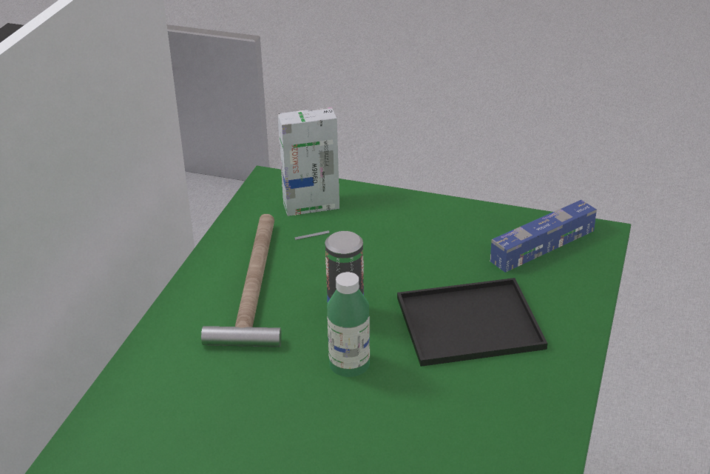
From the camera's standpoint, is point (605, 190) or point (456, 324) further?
point (605, 190)

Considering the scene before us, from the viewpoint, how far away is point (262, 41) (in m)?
4.28

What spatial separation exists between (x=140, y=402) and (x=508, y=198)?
2053 millimetres

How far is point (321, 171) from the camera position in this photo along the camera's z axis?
1.76 meters

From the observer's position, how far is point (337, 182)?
178.1 centimetres

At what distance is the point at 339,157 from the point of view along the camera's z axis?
353.0cm

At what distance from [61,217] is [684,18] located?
134.11 inches

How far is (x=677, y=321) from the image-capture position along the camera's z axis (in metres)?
2.82

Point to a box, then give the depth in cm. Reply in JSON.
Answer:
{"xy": [542, 235], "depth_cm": 166.9}

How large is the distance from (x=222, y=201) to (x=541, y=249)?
70.29 inches

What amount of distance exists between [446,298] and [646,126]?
2.28 metres

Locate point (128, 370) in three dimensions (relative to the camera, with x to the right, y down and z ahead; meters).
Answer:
(-0.313, 0.185, 1.489)

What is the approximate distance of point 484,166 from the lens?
347.0 cm

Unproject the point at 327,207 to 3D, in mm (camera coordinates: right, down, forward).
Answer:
(-46, -50, 1803)

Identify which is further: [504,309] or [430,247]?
[430,247]

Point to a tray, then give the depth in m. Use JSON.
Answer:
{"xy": [470, 321], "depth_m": 1.558}

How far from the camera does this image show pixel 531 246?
166.5 centimetres

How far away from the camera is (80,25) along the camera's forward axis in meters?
1.58

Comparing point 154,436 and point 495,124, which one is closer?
point 154,436
